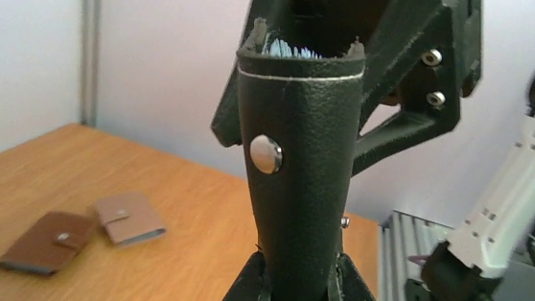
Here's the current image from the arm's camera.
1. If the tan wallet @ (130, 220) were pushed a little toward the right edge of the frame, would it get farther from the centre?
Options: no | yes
no
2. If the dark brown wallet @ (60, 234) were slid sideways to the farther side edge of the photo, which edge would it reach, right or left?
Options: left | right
right
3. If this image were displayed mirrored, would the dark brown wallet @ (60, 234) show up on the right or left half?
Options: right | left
right
